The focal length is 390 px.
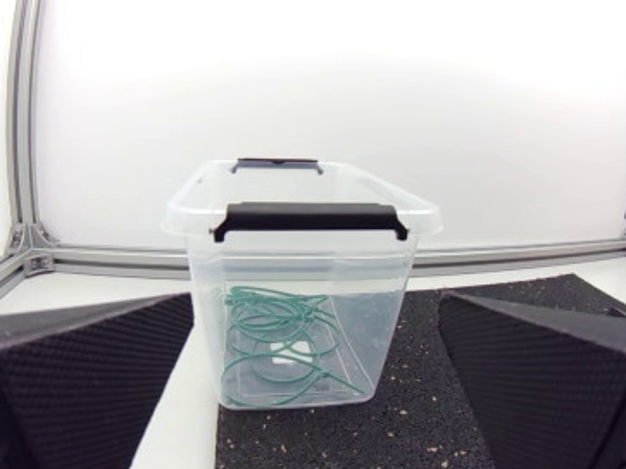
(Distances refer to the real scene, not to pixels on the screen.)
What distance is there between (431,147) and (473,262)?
0.22m

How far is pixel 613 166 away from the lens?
0.71 m

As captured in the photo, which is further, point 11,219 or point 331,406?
point 11,219

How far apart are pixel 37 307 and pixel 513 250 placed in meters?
0.80

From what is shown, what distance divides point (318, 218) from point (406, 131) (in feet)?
1.47

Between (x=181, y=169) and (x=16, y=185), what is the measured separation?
0.29 m

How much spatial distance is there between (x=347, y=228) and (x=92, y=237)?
0.54 metres

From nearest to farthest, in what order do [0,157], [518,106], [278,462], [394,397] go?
[278,462], [394,397], [0,157], [518,106]

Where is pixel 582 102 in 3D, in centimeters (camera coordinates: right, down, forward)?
(57.6, -26.7, 65.5)

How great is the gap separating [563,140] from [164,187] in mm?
769

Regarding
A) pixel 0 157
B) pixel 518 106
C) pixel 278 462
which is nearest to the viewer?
pixel 278 462

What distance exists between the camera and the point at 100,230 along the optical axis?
0.60 m

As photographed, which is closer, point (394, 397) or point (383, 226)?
point (383, 226)

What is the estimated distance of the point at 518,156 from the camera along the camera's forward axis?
667mm

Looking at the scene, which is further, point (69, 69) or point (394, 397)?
point (69, 69)

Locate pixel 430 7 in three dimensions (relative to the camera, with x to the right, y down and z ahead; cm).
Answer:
(20.2, -38.2, 56.3)

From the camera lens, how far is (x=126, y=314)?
0.217 feet

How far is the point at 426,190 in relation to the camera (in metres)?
0.66

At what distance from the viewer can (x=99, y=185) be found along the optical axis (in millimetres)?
575

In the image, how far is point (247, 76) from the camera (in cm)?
56.2

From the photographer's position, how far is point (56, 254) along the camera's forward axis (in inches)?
21.56

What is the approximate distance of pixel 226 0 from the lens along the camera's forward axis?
20.45 inches

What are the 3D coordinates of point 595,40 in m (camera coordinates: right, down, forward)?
(0.632, -0.413, 0.618)
